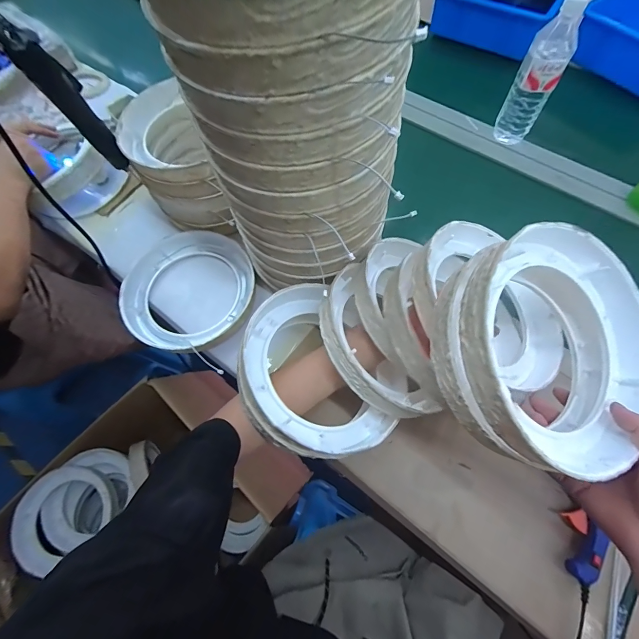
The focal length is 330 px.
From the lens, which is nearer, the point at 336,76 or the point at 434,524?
the point at 336,76

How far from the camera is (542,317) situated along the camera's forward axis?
454 millimetres

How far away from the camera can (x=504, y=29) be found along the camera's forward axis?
792 millimetres

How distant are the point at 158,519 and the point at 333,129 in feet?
1.162

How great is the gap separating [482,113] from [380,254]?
2.620ft

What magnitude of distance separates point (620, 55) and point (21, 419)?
2.241m

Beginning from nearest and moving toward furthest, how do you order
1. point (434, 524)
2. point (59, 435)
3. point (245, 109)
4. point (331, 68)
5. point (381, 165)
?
point (331, 68), point (245, 109), point (381, 165), point (434, 524), point (59, 435)

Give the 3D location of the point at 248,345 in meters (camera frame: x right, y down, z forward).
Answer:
(-0.087, 0.031, 0.411)

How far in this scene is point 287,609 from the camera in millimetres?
466

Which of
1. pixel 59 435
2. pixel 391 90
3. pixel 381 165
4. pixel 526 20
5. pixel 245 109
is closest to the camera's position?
pixel 245 109

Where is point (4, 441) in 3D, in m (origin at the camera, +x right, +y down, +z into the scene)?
(-1.317, 0.509, 1.394)

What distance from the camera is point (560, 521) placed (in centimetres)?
41.1

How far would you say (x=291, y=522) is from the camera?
2.996 feet

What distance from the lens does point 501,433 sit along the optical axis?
0.267 meters

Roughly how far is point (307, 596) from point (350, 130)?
0.594 meters

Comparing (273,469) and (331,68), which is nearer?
(331,68)

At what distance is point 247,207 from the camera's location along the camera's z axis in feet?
1.194

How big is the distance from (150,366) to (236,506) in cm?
54.7

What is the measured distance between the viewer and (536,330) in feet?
1.482

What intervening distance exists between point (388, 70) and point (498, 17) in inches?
32.06

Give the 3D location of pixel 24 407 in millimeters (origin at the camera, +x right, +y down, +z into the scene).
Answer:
(-1202, 358, 1358)

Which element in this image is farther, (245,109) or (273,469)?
(273,469)

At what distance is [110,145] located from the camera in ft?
1.736
